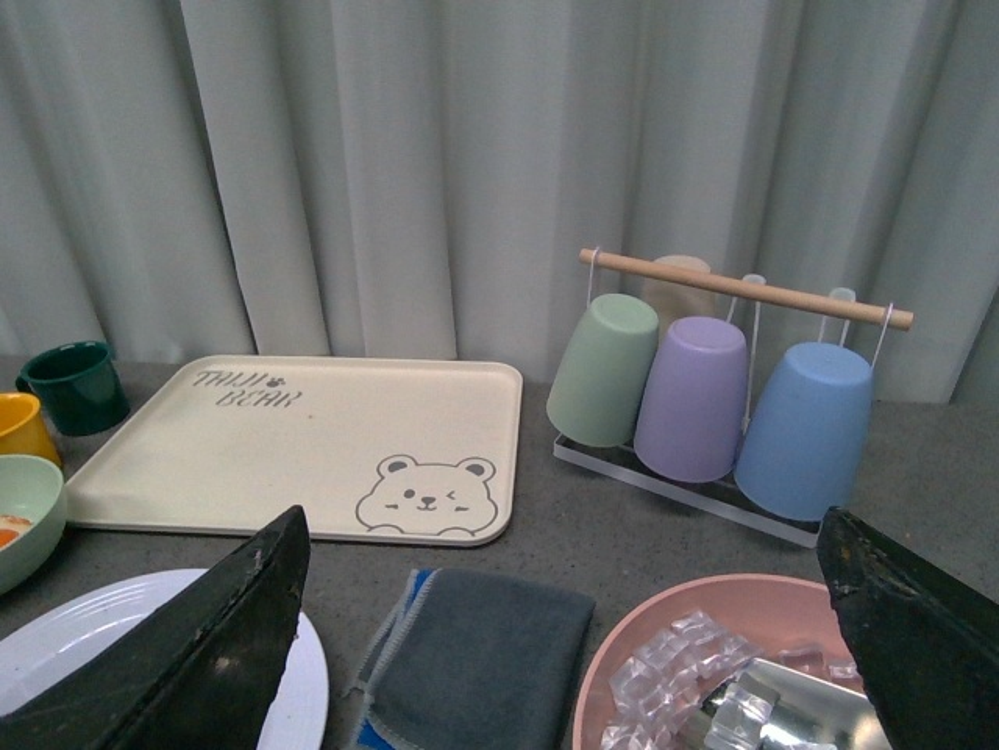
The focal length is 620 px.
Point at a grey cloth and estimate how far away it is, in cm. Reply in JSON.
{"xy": [473, 660], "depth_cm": 37.0}
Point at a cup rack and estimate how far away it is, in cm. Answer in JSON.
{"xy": [720, 499], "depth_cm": 49.7}
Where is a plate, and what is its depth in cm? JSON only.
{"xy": [71, 633], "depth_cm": 38.2}
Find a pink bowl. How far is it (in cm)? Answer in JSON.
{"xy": [771, 597], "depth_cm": 32.3}
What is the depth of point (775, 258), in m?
0.644
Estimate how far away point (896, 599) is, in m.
0.082
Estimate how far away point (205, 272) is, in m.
0.657
